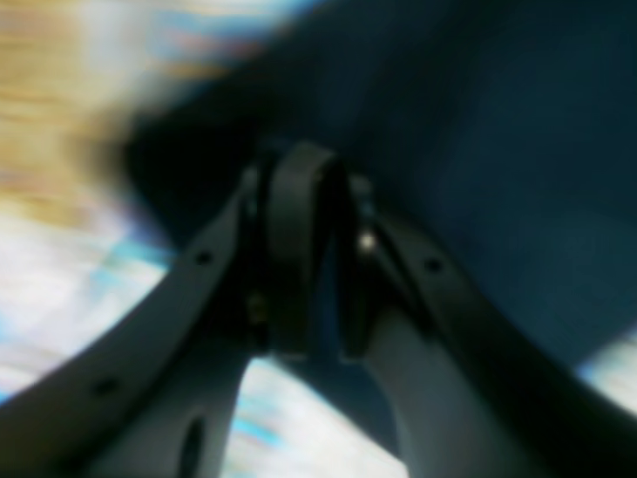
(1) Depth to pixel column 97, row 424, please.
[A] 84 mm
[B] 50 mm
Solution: B
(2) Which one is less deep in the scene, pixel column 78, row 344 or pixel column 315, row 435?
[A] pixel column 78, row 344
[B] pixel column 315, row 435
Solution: A
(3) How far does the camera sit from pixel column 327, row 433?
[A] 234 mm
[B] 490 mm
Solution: A
